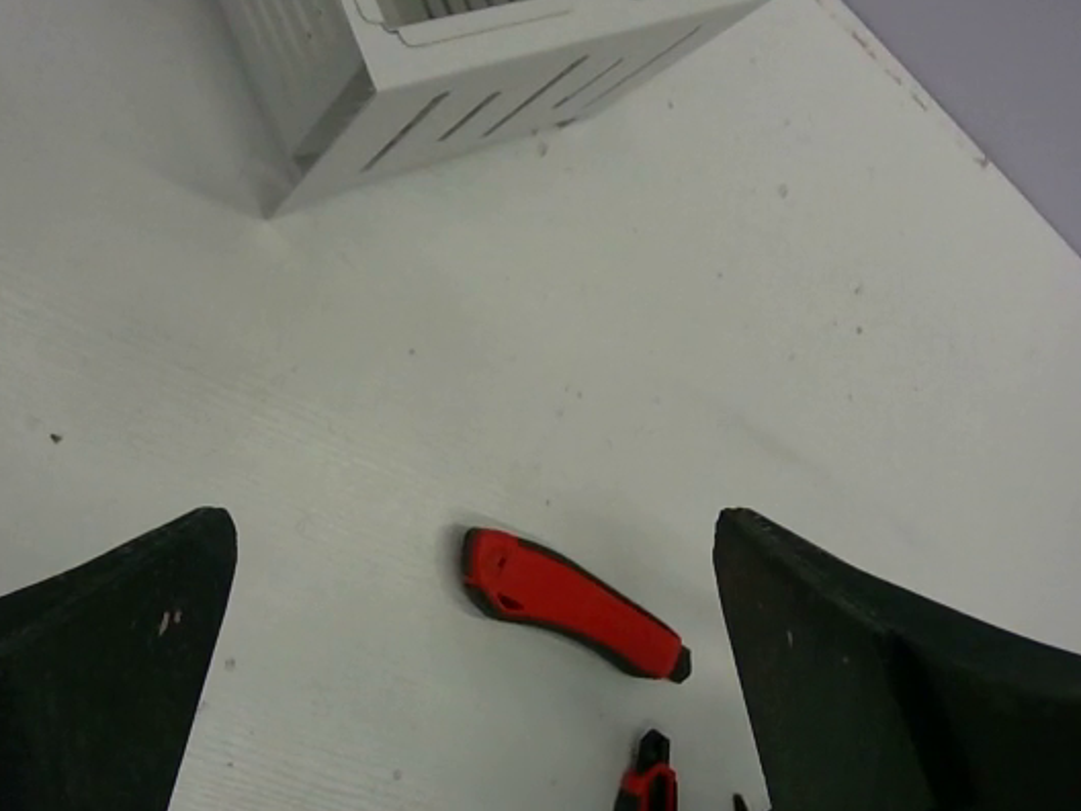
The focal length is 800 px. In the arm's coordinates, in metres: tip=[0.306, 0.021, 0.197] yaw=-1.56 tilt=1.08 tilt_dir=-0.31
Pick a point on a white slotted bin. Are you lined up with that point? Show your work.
White slotted bin: at (404, 50)
Where the gripper would land if lowered vertically: (234, 520)
Offset right in the picture ≈ 0.014 m
Offset up in the picture ≈ 0.135 m
Picture right, in the arm's axes = (cos(yaw), sin(yaw)) = (cos(-1.56), sin(-1.56)) = (0.011, -1.000)
Picture up, in the arm's axes = (-sin(yaw), cos(yaw)) = (1.000, 0.011)
Move = offset right × picture right + offset up × picture up = 0.014 × (0.011, -1.000) + 0.135 × (1.000, 0.011) = (0.135, -0.013) m
Goal = tip + move = (0.306, 0.021) + (0.135, -0.013) = (0.441, 0.008) m
Distance to move = √(0.135² + (-0.013)²) = 0.136 m
Lined up (within 0.02 m)? 0.136 ≥ 0.02, so no
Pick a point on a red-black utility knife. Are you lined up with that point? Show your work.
Red-black utility knife: at (519, 578)
Where the gripper would land if lowered vertically: (234, 520)
Offset right in the picture ≈ 0.123 m
Offset up in the picture ≈ -0.027 m
Picture right, in the arm's axes = (cos(yaw), sin(yaw)) = (cos(-1.56), sin(-1.56)) = (0.011, -1.000)
Picture up, in the arm's axes = (-sin(yaw), cos(yaw)) = (1.000, 0.011)
Move = offset right × picture right + offset up × picture up = 0.123 × (0.011, -1.000) + (-0.027) × (1.000, 0.011) = (-0.026, -0.123) m
Goal = tip + move = (0.306, 0.021) + (-0.026, -0.123) = (0.280, -0.102) m
Distance to move = √((-0.026)² + (-0.123)²) = 0.126 m
Lined up (within 0.02 m)? 0.126 ≥ 0.02, so no
